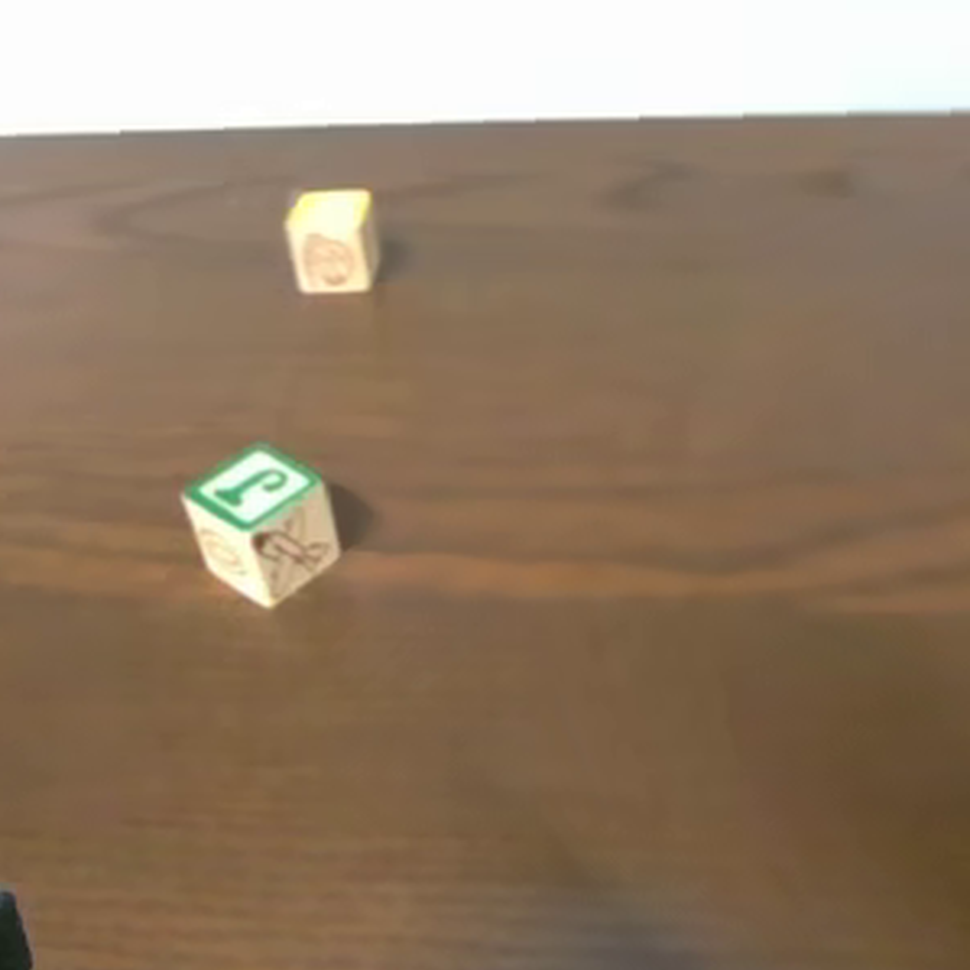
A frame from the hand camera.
The green-bordered cube or the block at pixel (x=329, y=225): which one is nearer the camera? The closer one is the green-bordered cube.
The green-bordered cube: how wide? 4.1 cm or so.
Quick one: is the block at pixel (x=329, y=225) under 2 cm wide? no
